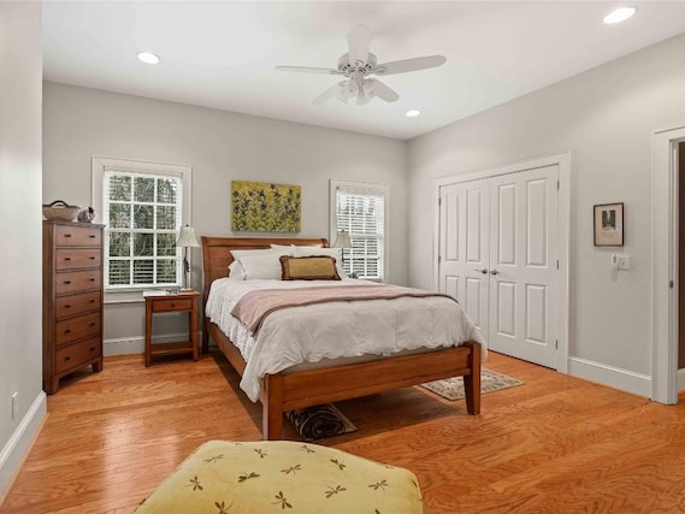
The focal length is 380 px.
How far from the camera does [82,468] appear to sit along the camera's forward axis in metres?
2.00

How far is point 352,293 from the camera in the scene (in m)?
2.80

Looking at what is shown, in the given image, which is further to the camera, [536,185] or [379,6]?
[536,185]

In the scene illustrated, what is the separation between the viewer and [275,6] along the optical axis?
2.57 metres

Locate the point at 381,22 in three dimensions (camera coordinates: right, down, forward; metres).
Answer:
(0.28, -1.68, 2.76)

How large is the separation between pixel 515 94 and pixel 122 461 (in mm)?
4589

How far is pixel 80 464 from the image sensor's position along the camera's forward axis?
80.3 inches

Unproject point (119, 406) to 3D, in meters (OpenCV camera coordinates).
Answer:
(-1.64, 1.10, 2.80)

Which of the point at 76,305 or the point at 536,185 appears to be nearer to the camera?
the point at 76,305

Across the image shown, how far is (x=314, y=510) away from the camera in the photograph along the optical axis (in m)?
1.05

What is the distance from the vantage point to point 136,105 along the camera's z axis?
409 cm

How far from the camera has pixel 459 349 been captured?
272 centimetres

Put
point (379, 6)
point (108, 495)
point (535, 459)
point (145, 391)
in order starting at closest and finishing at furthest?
point (108, 495), point (535, 459), point (379, 6), point (145, 391)

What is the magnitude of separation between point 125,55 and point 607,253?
449 centimetres

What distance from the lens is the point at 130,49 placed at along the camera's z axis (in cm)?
315

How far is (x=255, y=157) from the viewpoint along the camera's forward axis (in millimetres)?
4692

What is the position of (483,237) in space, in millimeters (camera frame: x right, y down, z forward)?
(1659, -226, 4552)

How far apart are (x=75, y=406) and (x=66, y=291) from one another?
3.12 ft

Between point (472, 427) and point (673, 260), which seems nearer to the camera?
point (472, 427)

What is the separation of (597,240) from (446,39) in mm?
2164

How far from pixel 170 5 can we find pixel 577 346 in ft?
14.2

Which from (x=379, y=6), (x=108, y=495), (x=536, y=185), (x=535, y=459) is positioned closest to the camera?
(x=108, y=495)

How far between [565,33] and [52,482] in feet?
14.1
